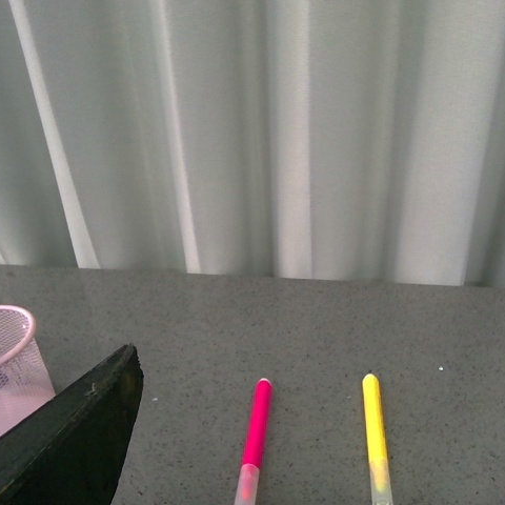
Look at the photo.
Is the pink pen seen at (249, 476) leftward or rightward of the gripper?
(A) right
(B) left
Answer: B
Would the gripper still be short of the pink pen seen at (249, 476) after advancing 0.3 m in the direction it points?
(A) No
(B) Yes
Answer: A
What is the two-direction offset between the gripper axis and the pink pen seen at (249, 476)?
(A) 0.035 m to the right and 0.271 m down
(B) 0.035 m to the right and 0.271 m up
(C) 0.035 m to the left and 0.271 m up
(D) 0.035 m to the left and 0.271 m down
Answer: D
